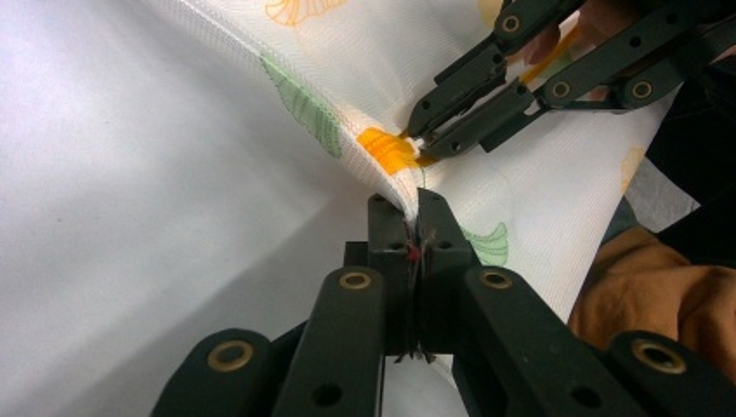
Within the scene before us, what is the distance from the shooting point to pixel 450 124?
157 mm

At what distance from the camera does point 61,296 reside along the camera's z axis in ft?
0.324

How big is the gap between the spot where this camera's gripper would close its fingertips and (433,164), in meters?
0.056

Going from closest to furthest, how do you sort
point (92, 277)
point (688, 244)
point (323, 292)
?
point (323, 292), point (92, 277), point (688, 244)

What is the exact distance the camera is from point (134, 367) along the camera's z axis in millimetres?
102

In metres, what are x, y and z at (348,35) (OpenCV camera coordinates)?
(-0.009, -0.073, 0.159)

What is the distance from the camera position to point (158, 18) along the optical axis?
114 millimetres

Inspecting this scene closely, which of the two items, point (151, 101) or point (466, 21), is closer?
point (151, 101)

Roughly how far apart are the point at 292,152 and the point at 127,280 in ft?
0.212

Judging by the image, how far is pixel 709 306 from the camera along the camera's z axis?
252mm

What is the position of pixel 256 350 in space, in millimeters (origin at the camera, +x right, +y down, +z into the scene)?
(-17, 22, 58)

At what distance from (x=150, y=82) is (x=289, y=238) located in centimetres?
7.1

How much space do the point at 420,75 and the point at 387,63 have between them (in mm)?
17

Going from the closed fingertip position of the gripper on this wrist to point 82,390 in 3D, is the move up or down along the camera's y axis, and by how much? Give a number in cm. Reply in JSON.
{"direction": "down", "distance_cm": 3.9}

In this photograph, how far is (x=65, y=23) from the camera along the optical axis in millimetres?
120

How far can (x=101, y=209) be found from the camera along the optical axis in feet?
0.360

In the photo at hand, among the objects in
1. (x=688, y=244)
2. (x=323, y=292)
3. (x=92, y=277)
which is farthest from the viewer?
(x=688, y=244)

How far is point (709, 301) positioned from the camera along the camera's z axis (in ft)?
0.842

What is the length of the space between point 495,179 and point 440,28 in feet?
0.261

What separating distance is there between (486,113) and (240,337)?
12.0cm

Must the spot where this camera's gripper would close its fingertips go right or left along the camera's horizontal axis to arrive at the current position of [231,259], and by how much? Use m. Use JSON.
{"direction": "left", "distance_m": 0.054}

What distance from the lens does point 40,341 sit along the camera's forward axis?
0.094 meters

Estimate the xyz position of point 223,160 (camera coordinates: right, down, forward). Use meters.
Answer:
(-0.051, -0.017, 0.131)

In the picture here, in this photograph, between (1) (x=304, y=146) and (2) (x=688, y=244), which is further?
(2) (x=688, y=244)

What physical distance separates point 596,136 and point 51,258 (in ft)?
0.758

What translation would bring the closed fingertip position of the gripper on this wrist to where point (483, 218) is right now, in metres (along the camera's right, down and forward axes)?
(0.038, -0.004, 0.042)

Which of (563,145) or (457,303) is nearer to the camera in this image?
(457,303)
